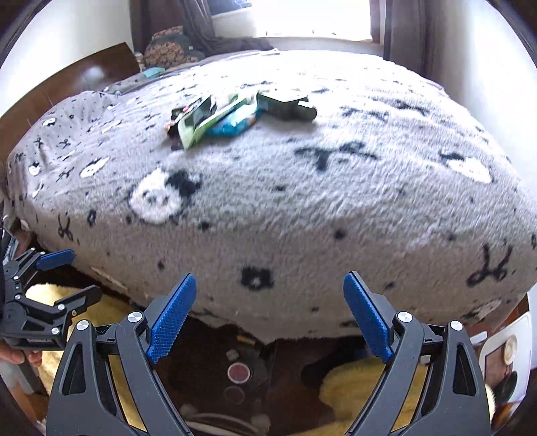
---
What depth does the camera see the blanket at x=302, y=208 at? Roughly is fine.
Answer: 16 centimeters
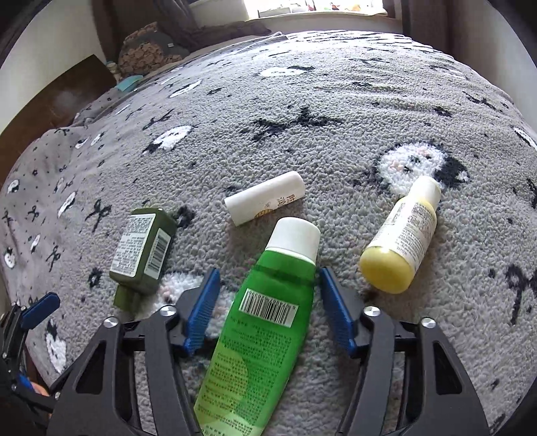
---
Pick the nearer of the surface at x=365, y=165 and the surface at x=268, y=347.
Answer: the surface at x=268, y=347
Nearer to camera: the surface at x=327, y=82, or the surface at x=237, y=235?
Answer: the surface at x=237, y=235
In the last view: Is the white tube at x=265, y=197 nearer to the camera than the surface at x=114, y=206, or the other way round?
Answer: the white tube at x=265, y=197
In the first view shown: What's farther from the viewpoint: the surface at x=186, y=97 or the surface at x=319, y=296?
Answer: the surface at x=186, y=97
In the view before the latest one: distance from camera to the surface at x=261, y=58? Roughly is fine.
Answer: 75 centimeters
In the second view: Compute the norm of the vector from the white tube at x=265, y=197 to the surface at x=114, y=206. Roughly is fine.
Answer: 21 centimeters
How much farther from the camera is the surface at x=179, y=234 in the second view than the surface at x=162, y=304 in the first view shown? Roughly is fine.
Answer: 7 centimeters
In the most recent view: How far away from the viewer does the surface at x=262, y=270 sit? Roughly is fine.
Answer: 10 centimeters
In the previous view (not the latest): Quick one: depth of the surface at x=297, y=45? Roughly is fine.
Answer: 120 centimeters
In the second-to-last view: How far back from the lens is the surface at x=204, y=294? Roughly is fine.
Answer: 20 centimeters
